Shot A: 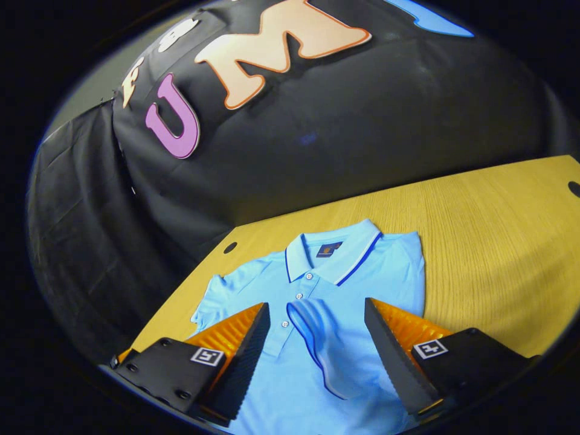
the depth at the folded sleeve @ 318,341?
16 cm

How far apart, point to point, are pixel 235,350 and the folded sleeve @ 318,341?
12 cm

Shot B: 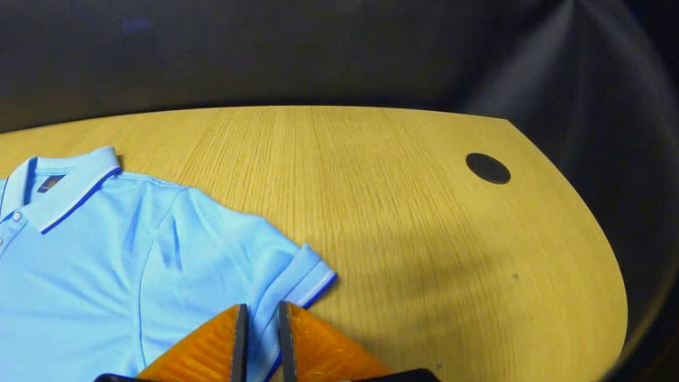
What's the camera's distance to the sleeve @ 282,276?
16 cm

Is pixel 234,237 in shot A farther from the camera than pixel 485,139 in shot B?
Yes

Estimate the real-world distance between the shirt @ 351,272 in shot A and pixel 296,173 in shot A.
29 cm

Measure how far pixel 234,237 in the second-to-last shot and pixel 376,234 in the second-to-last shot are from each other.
47 cm

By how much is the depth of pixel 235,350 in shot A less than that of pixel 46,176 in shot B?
12 cm

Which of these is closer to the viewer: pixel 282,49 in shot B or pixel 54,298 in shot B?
Pixel 54,298 in shot B

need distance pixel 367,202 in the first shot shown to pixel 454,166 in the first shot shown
21 cm

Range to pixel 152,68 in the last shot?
28 cm

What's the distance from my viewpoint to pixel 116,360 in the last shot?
9 cm

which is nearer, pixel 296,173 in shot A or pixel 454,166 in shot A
Pixel 454,166 in shot A

